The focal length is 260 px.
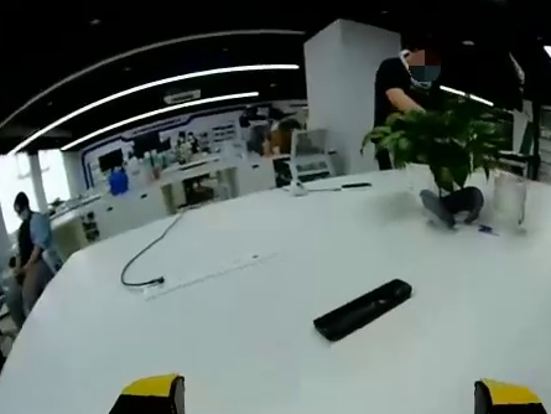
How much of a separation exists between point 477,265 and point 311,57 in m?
3.60

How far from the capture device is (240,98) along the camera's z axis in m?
5.18

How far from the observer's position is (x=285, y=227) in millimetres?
663

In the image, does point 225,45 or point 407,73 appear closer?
point 407,73

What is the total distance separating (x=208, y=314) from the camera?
0.37 metres

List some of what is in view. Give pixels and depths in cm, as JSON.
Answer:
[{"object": "slim black remote", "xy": [363, 309], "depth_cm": 30.1}]

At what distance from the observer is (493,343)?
190 millimetres

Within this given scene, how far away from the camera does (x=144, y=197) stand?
2.34 m

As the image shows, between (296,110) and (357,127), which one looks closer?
(357,127)

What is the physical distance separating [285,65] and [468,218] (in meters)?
4.91

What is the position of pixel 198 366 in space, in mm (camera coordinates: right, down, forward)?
(-103, 183, 266)

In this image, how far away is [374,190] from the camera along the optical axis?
0.90 m

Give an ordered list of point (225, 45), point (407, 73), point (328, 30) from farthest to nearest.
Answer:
1. point (225, 45)
2. point (328, 30)
3. point (407, 73)

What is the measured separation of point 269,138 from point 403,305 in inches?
107.95

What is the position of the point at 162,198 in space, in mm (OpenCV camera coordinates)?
(-1115, -114, 2418)

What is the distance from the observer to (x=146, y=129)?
4598mm

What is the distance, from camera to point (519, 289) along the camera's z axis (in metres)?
0.26

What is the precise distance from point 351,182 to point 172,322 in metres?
0.89
